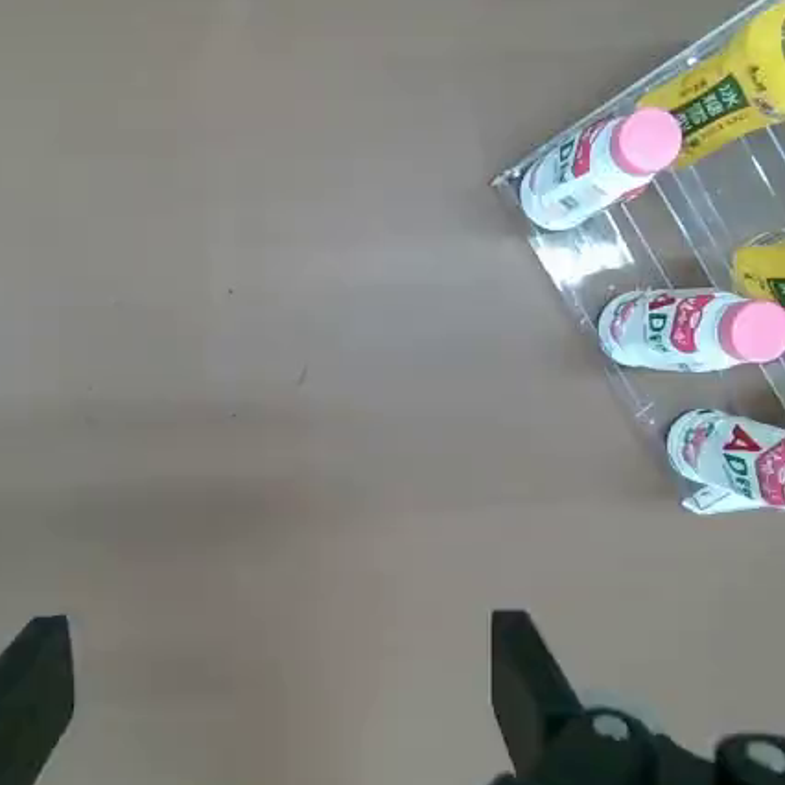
Operator: If the goal is to move the gripper toward the pink cap at pixel x=645, y=142, is the correct sideways direction left or right?
(1) left
(2) right
Robot: 2
Operator: If the gripper has to get closer to the pink cap at pixel x=645, y=142, which way should it move vertically in the image, down or up?
(1) up
(2) down
Robot: 1
Operator: If the camera-carrying gripper advances 50 cm, do the fingertips stop short of the point even with the pink cap at pixel x=645, y=142?
(1) No
(2) Yes
Robot: 1
